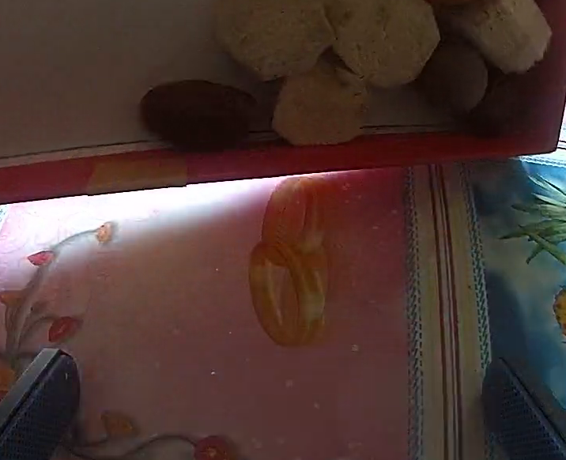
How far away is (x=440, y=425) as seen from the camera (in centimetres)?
10.6

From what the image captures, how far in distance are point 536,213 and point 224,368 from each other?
0.107 meters

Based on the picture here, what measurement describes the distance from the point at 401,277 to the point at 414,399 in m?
0.034

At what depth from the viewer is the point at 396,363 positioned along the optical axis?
0.116 metres

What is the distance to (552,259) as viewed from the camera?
0.436ft

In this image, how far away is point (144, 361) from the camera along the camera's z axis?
11.6 cm

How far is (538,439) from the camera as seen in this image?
3.14 inches

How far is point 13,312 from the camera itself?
0.401 ft

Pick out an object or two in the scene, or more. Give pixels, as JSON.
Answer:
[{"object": "tilted red-rimmed tray", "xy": [161, 175]}]

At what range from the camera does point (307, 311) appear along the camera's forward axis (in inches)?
4.88

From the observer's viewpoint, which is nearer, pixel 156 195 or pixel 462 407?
pixel 462 407

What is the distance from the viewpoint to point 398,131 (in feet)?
0.440

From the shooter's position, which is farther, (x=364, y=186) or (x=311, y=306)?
(x=364, y=186)

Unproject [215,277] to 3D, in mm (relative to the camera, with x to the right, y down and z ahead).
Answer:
(-18, 13, 130)

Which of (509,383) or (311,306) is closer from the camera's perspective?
(509,383)

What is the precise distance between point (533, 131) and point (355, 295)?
78mm

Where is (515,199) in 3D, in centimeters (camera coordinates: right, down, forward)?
(7.6, -1.0, 14.5)

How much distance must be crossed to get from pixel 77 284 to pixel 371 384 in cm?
8.3
